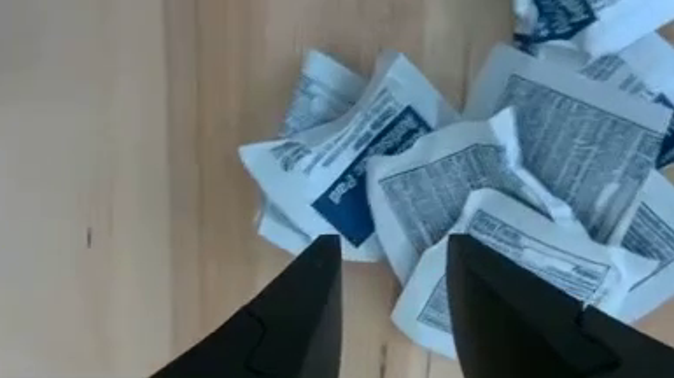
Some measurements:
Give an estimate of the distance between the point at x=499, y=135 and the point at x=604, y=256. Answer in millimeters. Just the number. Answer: 38
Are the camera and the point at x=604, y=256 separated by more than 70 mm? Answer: yes
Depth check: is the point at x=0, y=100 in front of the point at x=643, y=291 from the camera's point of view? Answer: no
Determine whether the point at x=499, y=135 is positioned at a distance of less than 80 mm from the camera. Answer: no
